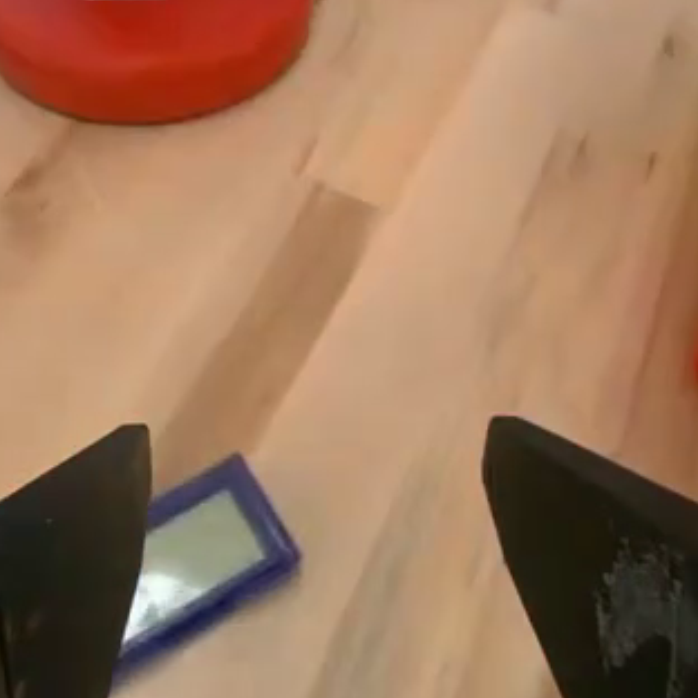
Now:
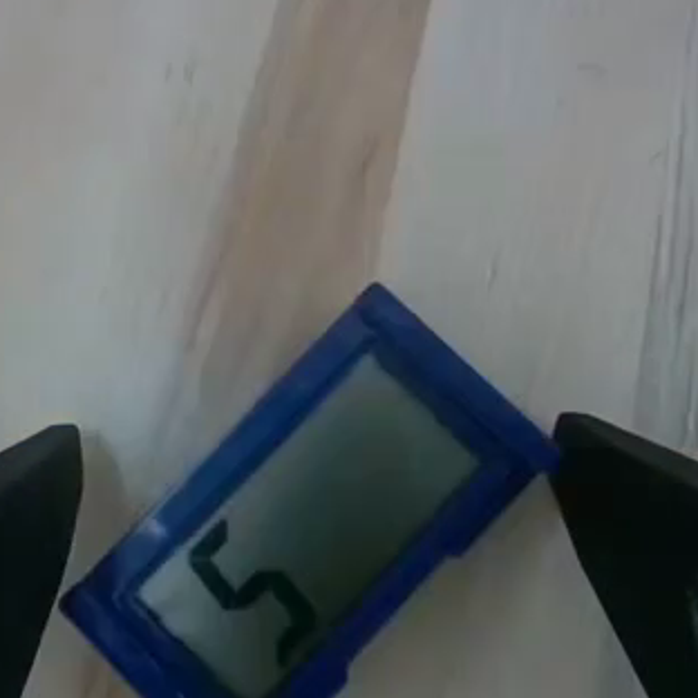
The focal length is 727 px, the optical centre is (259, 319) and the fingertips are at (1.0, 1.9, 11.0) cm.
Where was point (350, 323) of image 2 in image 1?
[218, 470]
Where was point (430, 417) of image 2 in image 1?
[247, 529]
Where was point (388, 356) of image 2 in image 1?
[235, 493]
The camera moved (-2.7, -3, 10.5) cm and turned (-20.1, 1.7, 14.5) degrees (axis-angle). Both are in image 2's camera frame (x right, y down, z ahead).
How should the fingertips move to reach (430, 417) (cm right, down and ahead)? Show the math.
Same point in image 1: (247, 529)
Lens distortion: small
Without the rotation = (247, 529) rotated by (20.1, -1.7, -14.5) degrees = (246, 270)
Parallax in x = 246 - 430 = -184 px
Pixels from centre = 246 - 259 = -13 px
Depth = (focal length * move right - pixels from centre * move ahead) / parallax = (727 * (-2.7) - (-13) * 10.5) / (-184) = (-1962.9 - (-136.5)) / (-184) = -1826.4 / (-184) = 9.9 cm
Right of the camera = (x - centre x) * depth / focal length = (430 - 259) * 9.9 / 727 = 2.3 cm
Down from the camera = (y - centre y) * depth / focal length = (417 - 319) * 9.9 / 727 = 1.3 cm
From the fingertips = (right, down, depth) - fingertips = (2.3, 1.3, 9.9) - (1.0, 1.9, 11.0) = (1.3, -0.6, -1.1) cm
Between the fingers? yes
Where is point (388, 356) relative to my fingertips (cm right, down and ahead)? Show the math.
Same point in image 1: (235, 493)
Lens distortion: small
Without the rotation = (235, 493) rotated by (20.1, -1.7, -14.5) degrees = (226, 240)
Parallax in x = 226 - 388 = -162 px
Pixels from centre = 226 - 259 = -33 px
Depth = (focal length * move right - pixels from centre * move ahead) / parallax = (727 * (-2.7) - (-33) * 10.5) / (-162) = (-1962.9 - (-346.5)) / (-162) = -1616.4 / (-162) = 10.0 cm
Right of the camera = (x - centre x) * depth / focal length = (388 - 259) * 10.0 / 727 = 1.8 cm
Down from the camera = (y - centre y) * depth / focal length = (356 - 319) * 10.0 / 727 = 0.5 cm
From the fingertips = (right, down, depth) - fingertips = (1.8, 0.5, 10.0) - (1.0, 1.9, 11.0) = (0.8, -1.4, -1.0) cm
Between the fingers? maybe
